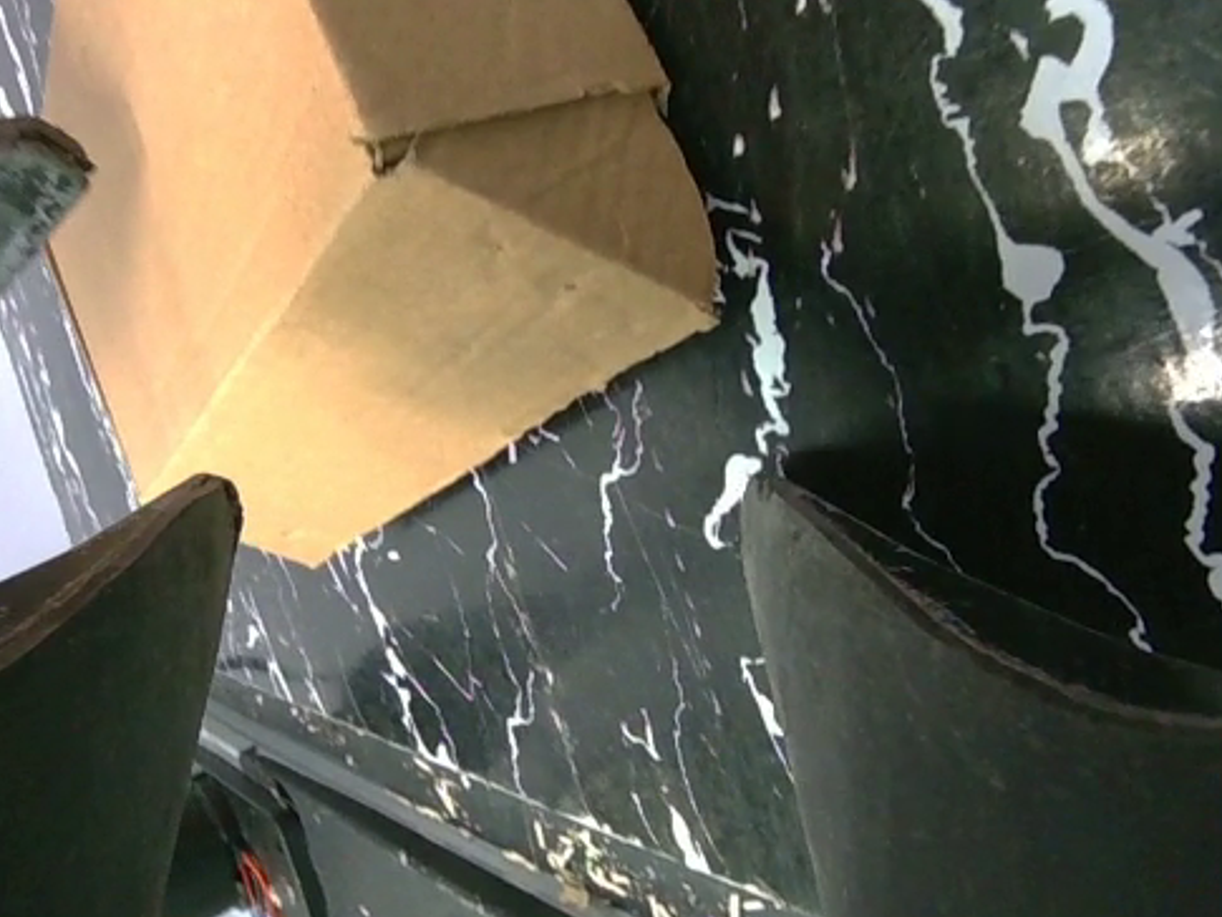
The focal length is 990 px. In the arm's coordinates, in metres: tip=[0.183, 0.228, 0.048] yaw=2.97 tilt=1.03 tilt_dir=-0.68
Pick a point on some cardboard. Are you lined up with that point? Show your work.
Cardboard: pixel (389, 217)
Where the gripper would land if lowered straight down: (662, 444)
Error right in the image ≈ -0.004 m
Error up in the image ≈ 0.047 m
Image right, in the arm's axes = (cos(yaw), sin(yaw)) = (cos(2.97), sin(2.97)) = (-0.985, 0.171)
Image up, in the arm's axes = (-sin(yaw), cos(yaw)) = (-0.171, -0.985)
Move = error right · image right + error up · image up = -0.004 · (-0.985, 0.171) + 0.047 · (-0.171, -0.985) = (-0.004, -0.047) m
Goal = tip + move = (0.183, 0.228) + (-0.004, -0.047) = (0.179, 0.181) m
Distance to move = √((-0.004)² + (-0.047)²) = 0.047 m
Lined up (within 0.02 m)? 0.047 ≥ 0.02, so no
